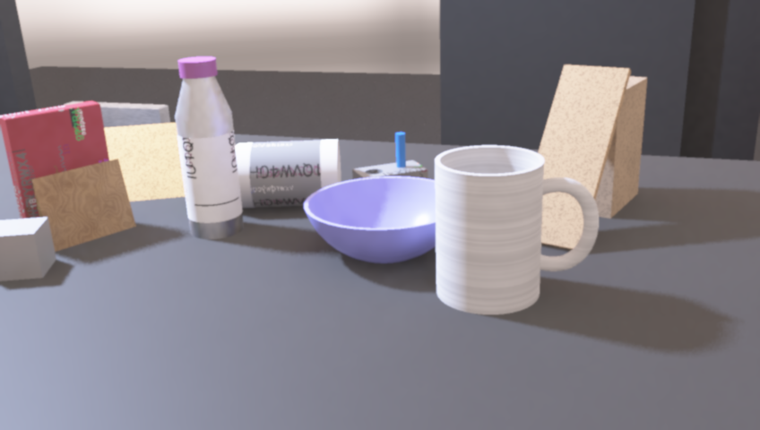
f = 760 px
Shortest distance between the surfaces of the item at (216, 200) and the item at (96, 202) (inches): 2.2 inches
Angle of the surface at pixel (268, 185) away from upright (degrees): 3 deg
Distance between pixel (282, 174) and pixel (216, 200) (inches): 2.9 inches
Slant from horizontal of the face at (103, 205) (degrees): 78 deg
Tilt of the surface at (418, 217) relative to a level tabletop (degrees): 45 deg
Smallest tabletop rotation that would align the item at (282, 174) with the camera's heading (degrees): 90 deg
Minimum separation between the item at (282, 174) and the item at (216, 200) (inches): 0.4 inches
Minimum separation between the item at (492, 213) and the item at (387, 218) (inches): 0.4 inches
